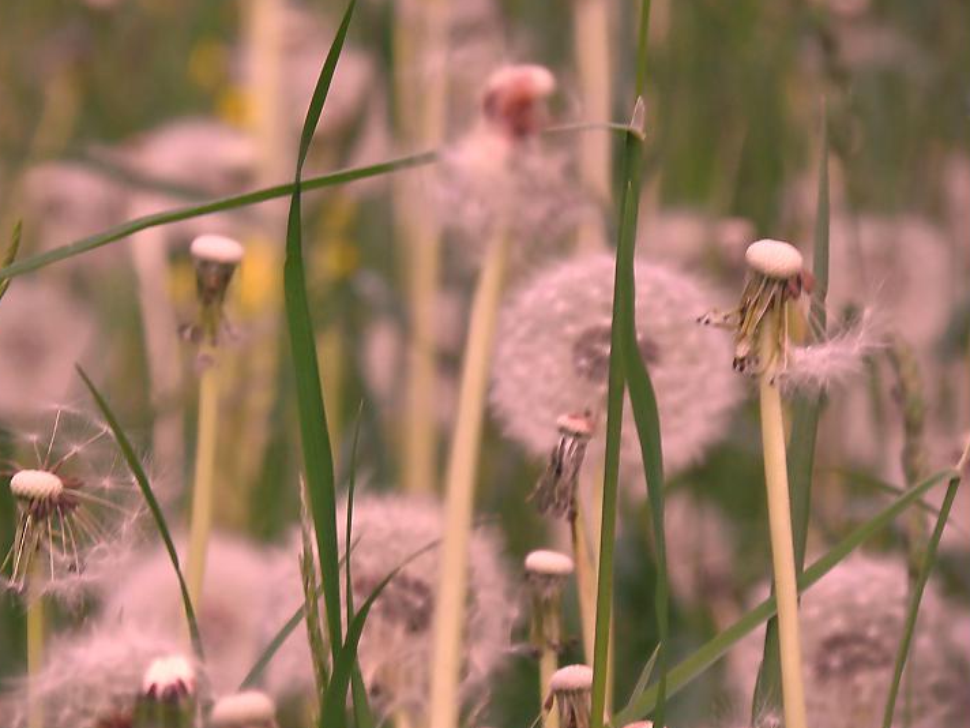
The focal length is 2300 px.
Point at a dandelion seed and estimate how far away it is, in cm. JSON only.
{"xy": [579, 360], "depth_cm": 47.6}
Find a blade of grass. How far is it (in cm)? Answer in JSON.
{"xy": [200, 210], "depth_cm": 36.3}
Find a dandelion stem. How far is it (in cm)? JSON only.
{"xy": [459, 539], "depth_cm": 40.3}
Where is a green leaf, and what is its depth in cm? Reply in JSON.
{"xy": [312, 370], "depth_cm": 36.5}
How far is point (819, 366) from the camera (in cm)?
37.4
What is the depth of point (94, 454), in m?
0.411
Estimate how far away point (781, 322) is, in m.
0.366
